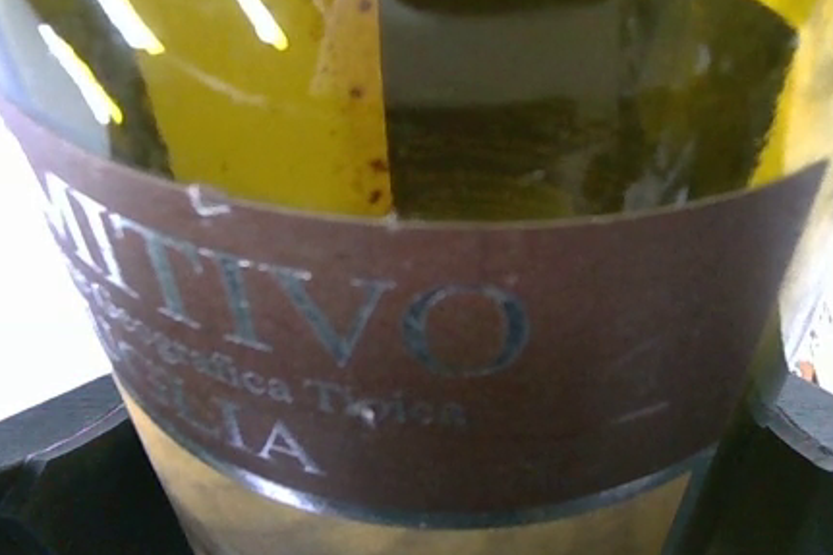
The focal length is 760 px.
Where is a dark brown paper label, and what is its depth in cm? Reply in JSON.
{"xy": [389, 368], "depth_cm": 5.3}
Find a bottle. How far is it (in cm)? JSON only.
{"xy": [441, 87], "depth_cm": 4.6}
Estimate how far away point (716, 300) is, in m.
0.057
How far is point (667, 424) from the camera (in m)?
0.062
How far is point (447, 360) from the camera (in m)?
0.052
